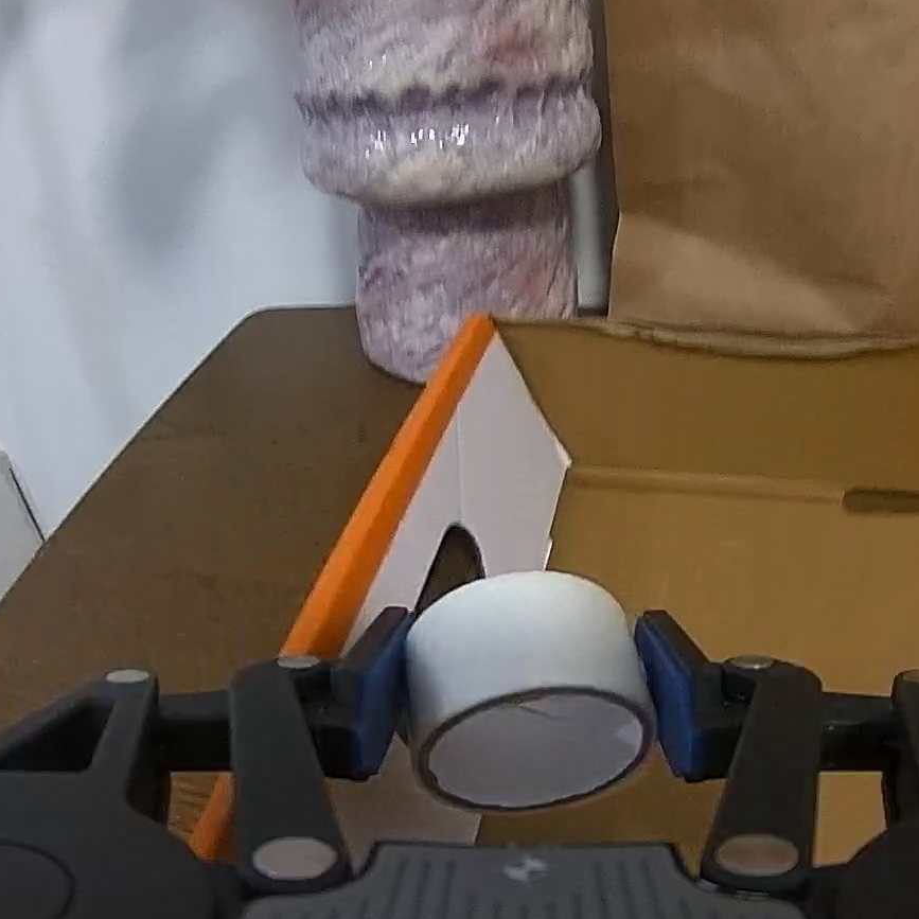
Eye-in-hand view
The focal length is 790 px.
Confirm or deny: the white tape roll is wider than 20 millimeters. Return a boolean.
=> true
Give me the depth of the brown paper shopping bag. Give it in mm. A rough figure will do.
=> 288
